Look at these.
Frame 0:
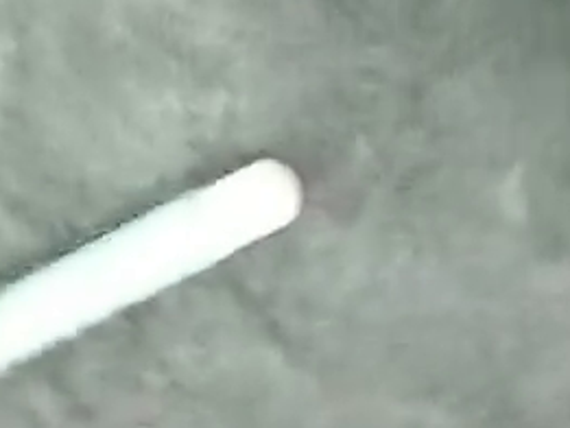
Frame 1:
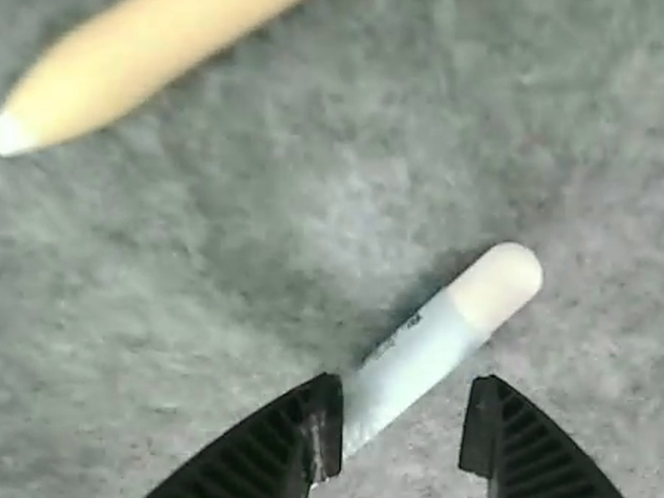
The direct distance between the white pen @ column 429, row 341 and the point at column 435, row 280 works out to 0.011 m.
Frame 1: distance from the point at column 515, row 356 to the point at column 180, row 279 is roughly 0.066 m
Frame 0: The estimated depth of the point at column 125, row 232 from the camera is 0.163 m.
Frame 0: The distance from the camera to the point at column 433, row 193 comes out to 0.165 m.
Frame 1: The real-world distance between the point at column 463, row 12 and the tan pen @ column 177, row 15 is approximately 0.039 m.
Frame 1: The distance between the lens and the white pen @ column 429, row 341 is 0.115 m.
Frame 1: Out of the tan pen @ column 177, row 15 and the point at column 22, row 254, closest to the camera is the tan pen @ column 177, row 15.
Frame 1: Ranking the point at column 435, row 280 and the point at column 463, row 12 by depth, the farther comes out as the point at column 435, row 280.
